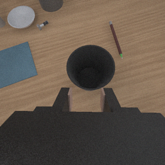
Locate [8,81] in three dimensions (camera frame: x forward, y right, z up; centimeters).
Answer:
(29.0, -18.9, 0.2)

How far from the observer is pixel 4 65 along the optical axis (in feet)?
0.993

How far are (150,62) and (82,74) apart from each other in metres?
0.183

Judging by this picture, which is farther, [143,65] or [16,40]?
[16,40]

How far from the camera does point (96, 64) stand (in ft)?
0.889

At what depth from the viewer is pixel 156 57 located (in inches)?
11.76

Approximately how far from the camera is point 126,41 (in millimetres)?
314

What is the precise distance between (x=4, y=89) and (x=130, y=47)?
35.3cm

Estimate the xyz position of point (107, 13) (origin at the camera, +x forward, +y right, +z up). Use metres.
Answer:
(0.341, 0.075, 0.209)

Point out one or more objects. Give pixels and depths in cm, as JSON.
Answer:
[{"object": "bolt", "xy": [42, 25], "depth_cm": 32.4}, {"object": "pen", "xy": [115, 39], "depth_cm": 30.9}, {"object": "bowl", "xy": [21, 17], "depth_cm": 34.3}, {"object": "cup", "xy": [90, 67], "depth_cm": 29.2}, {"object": "tile", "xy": [13, 65], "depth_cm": 30.2}]

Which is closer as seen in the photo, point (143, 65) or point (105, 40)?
point (143, 65)

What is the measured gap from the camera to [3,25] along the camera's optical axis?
0.337m

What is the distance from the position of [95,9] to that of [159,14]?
7.52 inches

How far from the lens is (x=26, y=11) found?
0.342 meters

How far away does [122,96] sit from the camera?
27.5 centimetres

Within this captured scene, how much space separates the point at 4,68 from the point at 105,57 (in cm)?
26.4

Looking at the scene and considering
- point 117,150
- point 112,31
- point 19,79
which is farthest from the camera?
point 112,31

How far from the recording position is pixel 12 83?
0.951 feet
